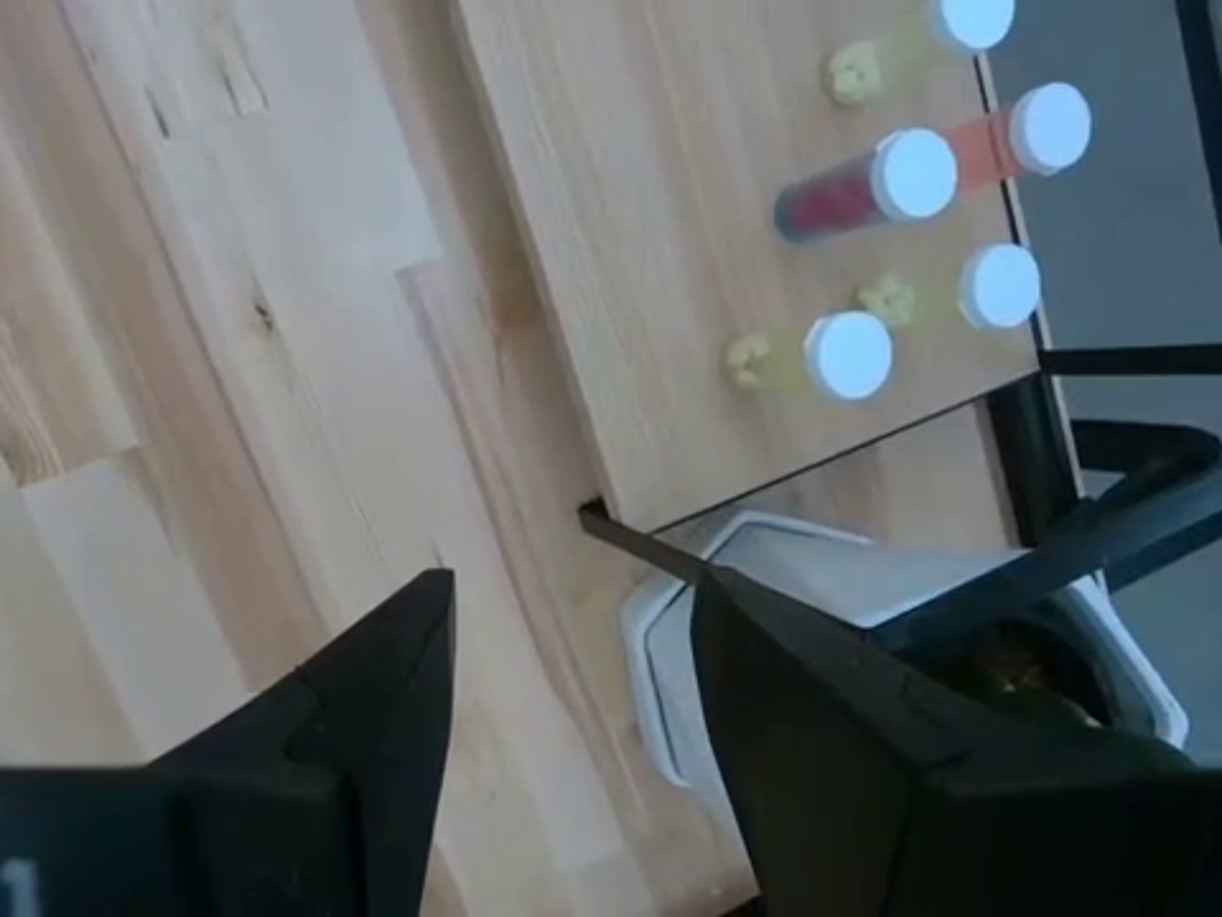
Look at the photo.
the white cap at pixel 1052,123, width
1 in.
